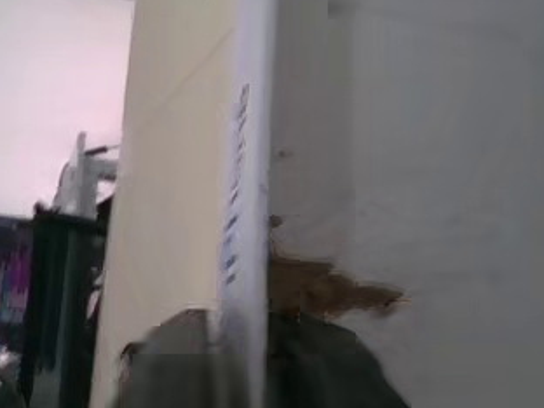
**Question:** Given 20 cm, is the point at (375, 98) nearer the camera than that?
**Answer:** Yes.

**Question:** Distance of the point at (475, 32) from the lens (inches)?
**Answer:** Depth: 5.4 in.

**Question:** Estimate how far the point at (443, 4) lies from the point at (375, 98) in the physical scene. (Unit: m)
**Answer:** I get 0.024 m.

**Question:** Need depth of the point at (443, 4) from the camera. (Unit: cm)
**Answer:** Roughly 13.5 cm.

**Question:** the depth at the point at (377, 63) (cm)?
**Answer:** Maybe 12.7 cm.

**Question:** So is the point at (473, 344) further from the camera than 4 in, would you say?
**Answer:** Yes.

